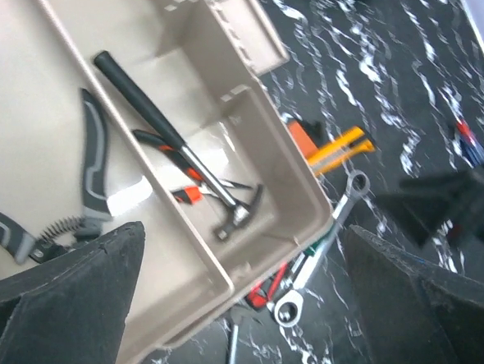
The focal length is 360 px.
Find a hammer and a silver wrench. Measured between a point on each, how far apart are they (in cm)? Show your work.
Hammer: at (240, 209), depth ≈ 41.9 cm
Silver wrench: at (286, 311), depth ≈ 45.1 cm
Gap in the image plane ≈ 14.4 cm
Depth gap = 45.1 - 41.9 = 3.2 cm
Total distance = √(gap in the image plane² + depth gap²) = √(14.4² + 3.2²) = 14.8 cm
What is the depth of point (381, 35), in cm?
53.9
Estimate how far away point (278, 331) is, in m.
0.446
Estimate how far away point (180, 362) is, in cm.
40.7
